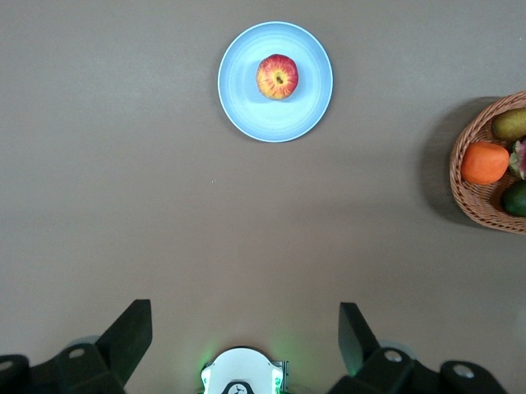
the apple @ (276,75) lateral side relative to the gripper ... Right
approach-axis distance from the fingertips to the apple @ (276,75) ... 36.5 centimetres
